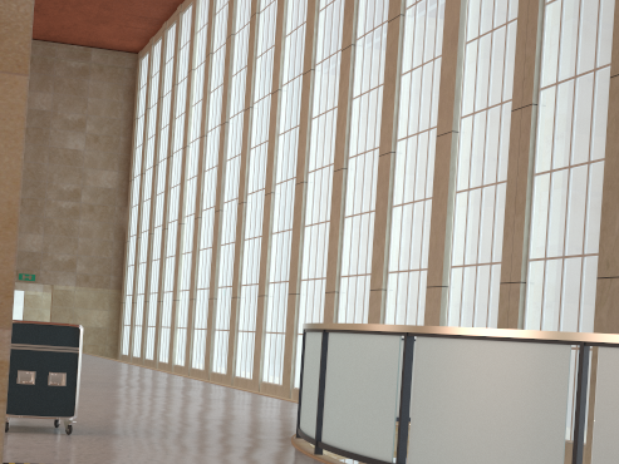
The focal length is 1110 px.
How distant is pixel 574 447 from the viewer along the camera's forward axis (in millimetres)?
10447

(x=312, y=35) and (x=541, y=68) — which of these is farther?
(x=312, y=35)

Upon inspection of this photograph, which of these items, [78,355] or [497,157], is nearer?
[78,355]

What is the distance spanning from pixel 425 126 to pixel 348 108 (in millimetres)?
4982

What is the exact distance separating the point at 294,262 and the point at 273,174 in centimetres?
422

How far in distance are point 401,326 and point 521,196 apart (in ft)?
34.7

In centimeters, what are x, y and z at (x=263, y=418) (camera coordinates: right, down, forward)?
(-87, 352, 2078)

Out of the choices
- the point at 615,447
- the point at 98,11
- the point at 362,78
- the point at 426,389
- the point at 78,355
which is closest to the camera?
the point at 615,447

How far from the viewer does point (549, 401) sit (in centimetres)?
1075

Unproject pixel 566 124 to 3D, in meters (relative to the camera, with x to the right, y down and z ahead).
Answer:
(4.79, -1.98, 21.48)

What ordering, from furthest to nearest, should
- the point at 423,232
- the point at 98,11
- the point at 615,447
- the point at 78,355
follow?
the point at 98,11, the point at 423,232, the point at 78,355, the point at 615,447

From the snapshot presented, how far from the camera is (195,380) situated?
35180mm

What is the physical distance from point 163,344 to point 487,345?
41.9 meters

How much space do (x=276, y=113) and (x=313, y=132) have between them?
11.7ft

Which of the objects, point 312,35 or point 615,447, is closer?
point 615,447

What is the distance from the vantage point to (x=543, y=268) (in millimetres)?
21677

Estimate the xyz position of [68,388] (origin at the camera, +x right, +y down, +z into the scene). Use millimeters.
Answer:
(-3308, 2140, 14959)

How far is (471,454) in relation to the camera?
11382mm

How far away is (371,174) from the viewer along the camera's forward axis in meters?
30.2

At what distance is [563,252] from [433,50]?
803cm

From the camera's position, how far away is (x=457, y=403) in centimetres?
1163

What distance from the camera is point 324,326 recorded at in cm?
1459

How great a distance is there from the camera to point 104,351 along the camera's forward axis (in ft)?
205
